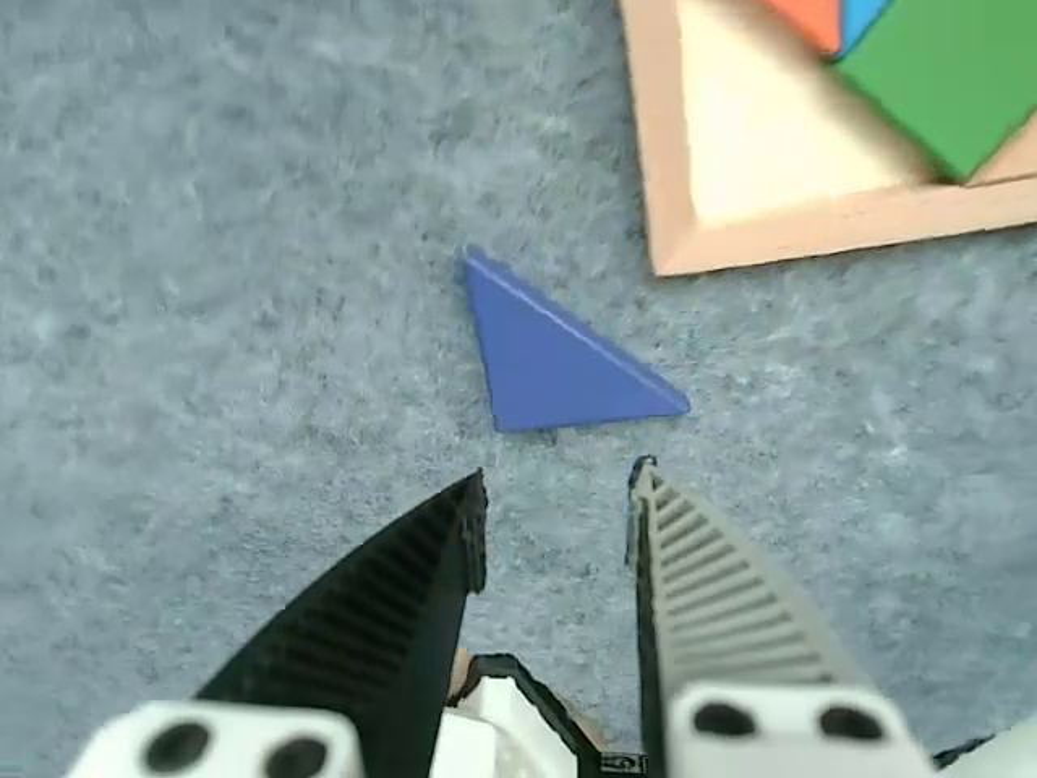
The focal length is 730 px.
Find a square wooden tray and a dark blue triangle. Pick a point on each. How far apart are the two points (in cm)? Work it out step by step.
Square wooden tray: at (778, 235), depth ≈ 15.3 cm
Dark blue triangle: at (551, 357), depth ≈ 16.9 cm
Offset across the image ≈ 5.3 cm
Depth offset = 16.9 - 15.3 = 1.6 cm
Total distance = sqrt(offset across the image^2 + depth offset^2) = sqrt(5.3^2 + 1.6^2) = 5.5 cm
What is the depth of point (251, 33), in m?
0.148
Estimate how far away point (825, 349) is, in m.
0.174
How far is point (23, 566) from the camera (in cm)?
22.5
